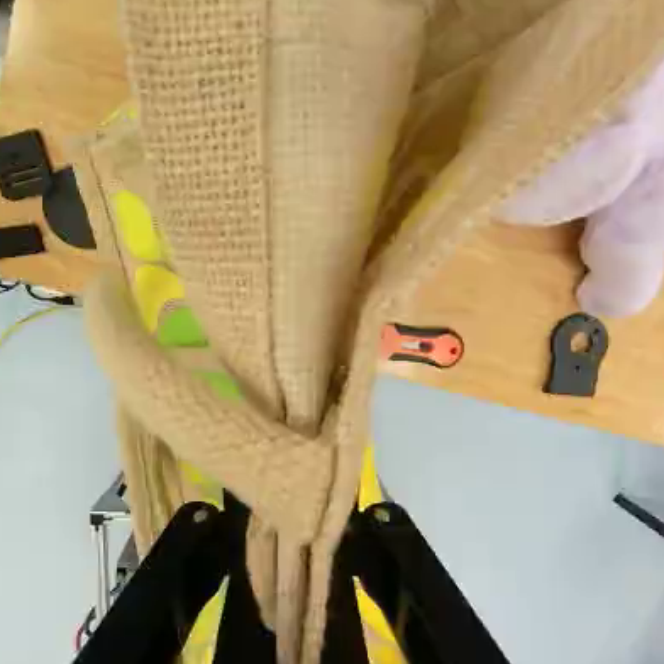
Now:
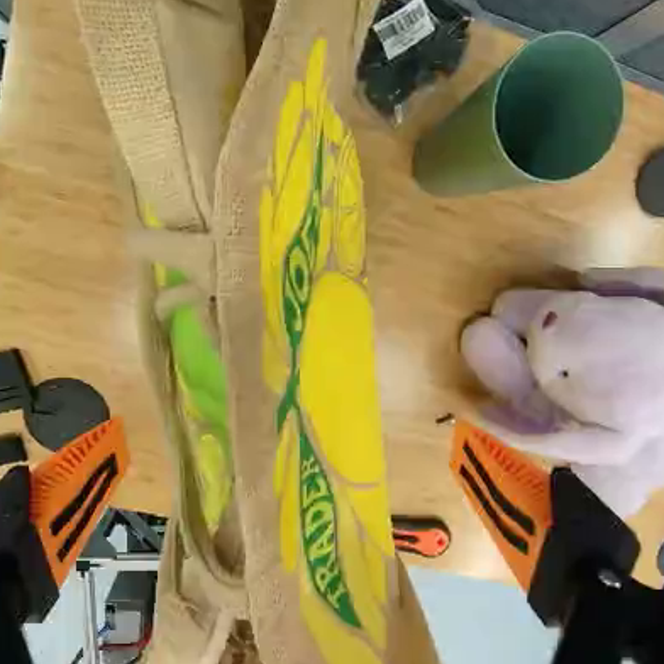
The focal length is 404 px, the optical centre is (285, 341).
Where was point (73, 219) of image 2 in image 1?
[98, 1]
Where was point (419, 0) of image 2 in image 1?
out of view
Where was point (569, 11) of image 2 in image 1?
out of view
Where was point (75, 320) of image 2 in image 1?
[96, 104]
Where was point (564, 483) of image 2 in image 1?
moved
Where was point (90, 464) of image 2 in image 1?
moved
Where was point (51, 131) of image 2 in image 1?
out of view
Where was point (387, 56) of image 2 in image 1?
out of view
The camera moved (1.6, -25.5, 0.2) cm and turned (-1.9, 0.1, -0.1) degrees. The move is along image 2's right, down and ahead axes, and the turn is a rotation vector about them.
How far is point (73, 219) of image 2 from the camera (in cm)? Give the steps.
Match in image 1: (98, 1)
Lens distortion: small
With the camera's turn undone = (98, 1) rotated by (1.9, -0.1, 0.1) degrees = (92, -23)
Disparity in y = -23 - 219 = -242 px
Pixels from centre = -23 - 341 = -364 px
Depth = (focal length * move down - pixels from centre * move ahead) / disparity = (404 * (-25.5) - (-364) * 0.2) / (-242) = (-10302 - (-72.8)) / (-242) = -10229.2 / (-242) = 42.3 cm
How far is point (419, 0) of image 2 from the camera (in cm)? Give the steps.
Match in image 1: out of view, so can't triangulate
Depth by eye: about 36.8 cm
